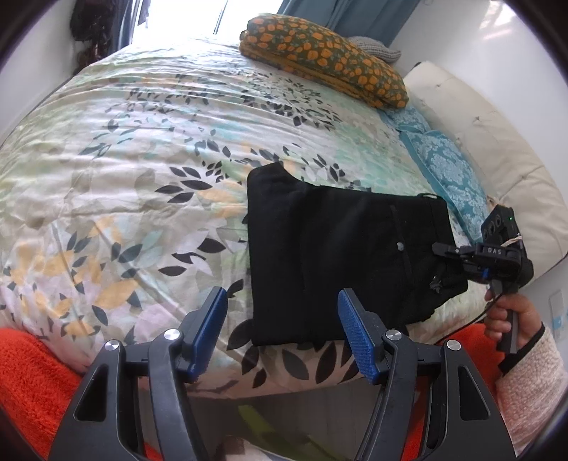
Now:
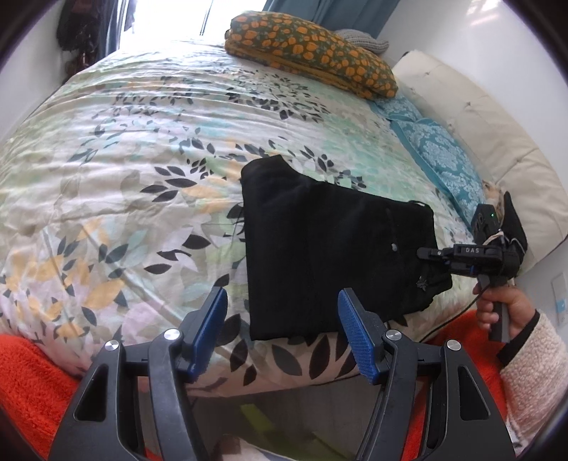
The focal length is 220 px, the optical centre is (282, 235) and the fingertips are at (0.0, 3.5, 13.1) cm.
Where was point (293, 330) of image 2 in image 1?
[297, 333]
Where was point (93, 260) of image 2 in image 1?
[106, 258]
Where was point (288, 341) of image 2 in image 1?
[297, 346]
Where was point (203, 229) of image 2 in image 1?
[219, 233]
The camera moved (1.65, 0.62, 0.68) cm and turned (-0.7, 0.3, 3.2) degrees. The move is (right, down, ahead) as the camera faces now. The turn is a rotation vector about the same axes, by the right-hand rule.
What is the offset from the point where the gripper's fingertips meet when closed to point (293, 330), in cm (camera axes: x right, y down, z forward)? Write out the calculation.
Match in image 1: (297, 333)
Lens distortion: too large to triangulate
Estimated depth ≈ 20.6 cm
Right of the camera ≈ 1.2 cm
Down from the camera ≈ 9.5 cm
From the fingertips = (right, down, depth) − fingertips = (1.2, 9.5, 20.6) − (0.0, 3.5, 13.1) = (1.2, 6.0, 7.5) cm
Is that point where the fingertips would close? no
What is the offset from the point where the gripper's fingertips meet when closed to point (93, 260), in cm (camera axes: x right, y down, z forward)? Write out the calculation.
Match in image 1: (106, 258)
Lens distortion: too large to triangulate
Estimated depth ≈ 17.7 cm
Right of the camera ≈ -20.9 cm
Down from the camera ≈ 2.7 cm
From the fingertips = (right, down, depth) − fingertips = (-20.9, 2.7, 17.7) − (0.0, 3.5, 13.1) = (-20.9, -0.8, 4.6) cm
Is that point where the fingertips would close? no
